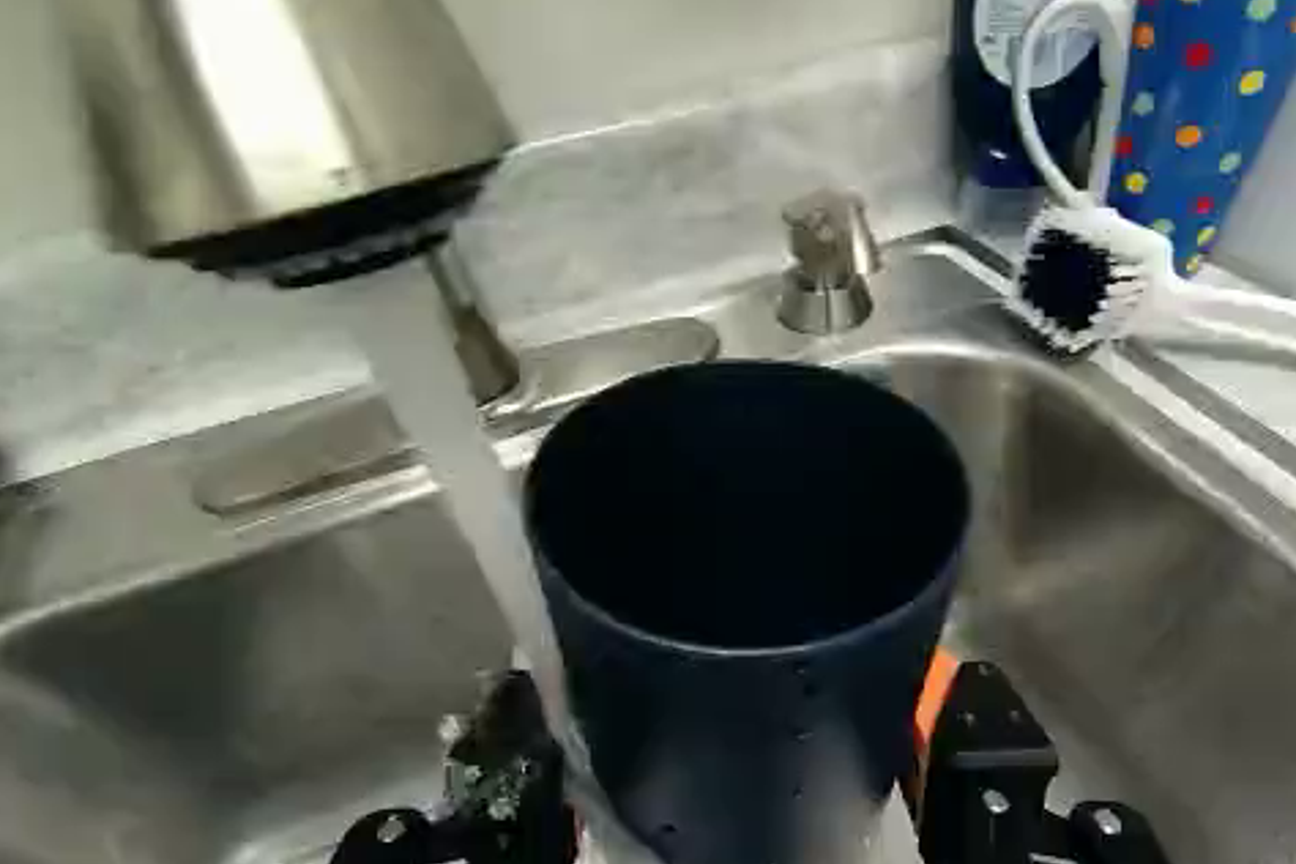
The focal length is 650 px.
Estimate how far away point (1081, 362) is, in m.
0.311
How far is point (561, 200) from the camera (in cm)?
35.9
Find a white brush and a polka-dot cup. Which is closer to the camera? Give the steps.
White brush: at (1095, 285), depth ≈ 28.5 cm
Polka-dot cup: at (1212, 15), depth ≈ 25.6 cm
Depths: 25.6 < 28.5
Answer: polka-dot cup
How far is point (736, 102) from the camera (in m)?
0.360
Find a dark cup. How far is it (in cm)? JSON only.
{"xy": [750, 520], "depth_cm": 14.4}
